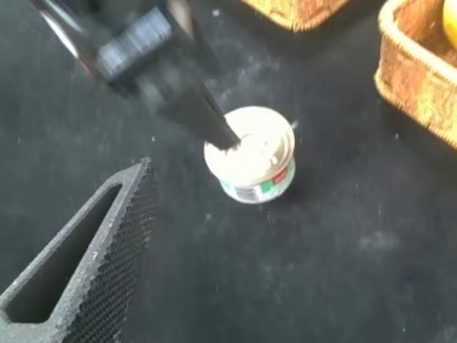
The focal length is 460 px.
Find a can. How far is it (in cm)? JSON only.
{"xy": [254, 168], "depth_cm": 32.6}
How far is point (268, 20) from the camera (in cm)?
44.1
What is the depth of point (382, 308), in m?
0.31
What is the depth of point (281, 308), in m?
0.32
